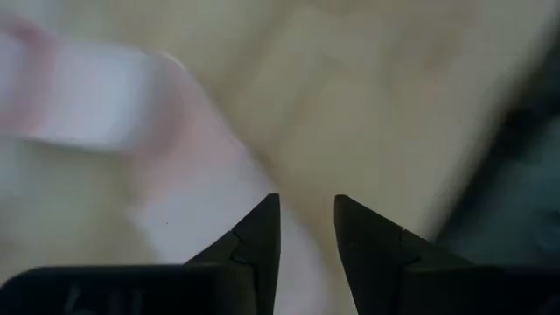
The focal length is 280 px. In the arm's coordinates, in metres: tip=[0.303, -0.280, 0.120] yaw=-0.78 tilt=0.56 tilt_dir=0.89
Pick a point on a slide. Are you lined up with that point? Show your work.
Slide: at (202, 200)
Where the gripper would land: (303, 214)
Error right in the picture ≈ -0.087 m
Error up in the picture ≈ 0.011 m
Picture right, in the arm's axes = (cos(yaw), sin(yaw)) = (cos(-0.78), sin(-0.78)) = (0.711, -0.703)
Picture up, in the arm's axes = (-sin(yaw), cos(yaw)) = (0.703, 0.711)
Move = error right * picture right + error up * picture up = -0.087 * (0.711, -0.703) + 0.011 * (0.703, 0.711) = (-0.054, 0.069) m
Target = tip + move = (0.303, -0.280) + (-0.054, 0.069) = (0.249, -0.211) m
Distance to move = sqrt((-0.054)^2 + 0.069^2) = 0.088 m
Lined up (within 0.02 m)? 0.088 >= 0.02, so no
